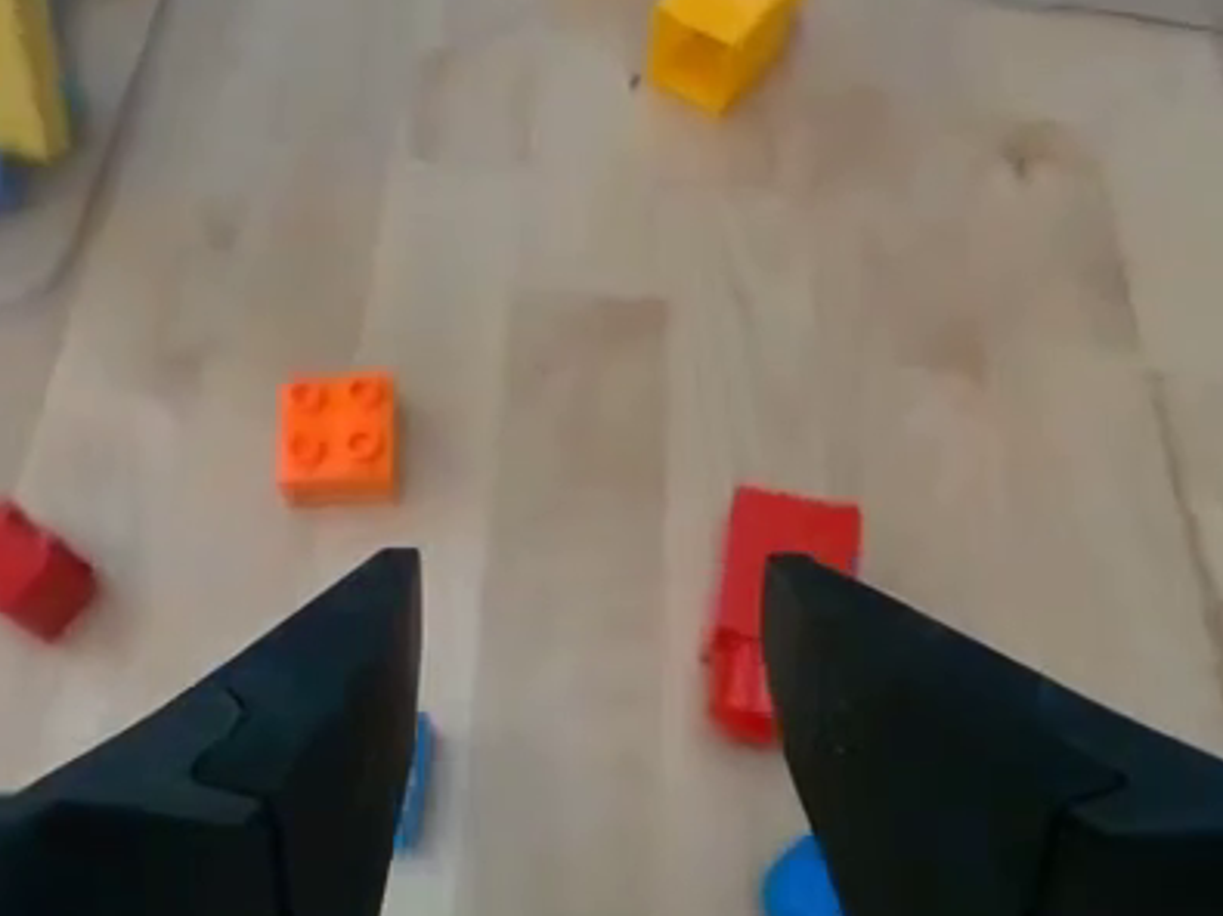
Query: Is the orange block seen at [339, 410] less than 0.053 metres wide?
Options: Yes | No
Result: Yes
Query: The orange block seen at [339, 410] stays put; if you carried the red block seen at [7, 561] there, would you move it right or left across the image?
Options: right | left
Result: right
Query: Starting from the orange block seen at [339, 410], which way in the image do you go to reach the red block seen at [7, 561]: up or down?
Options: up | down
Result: down
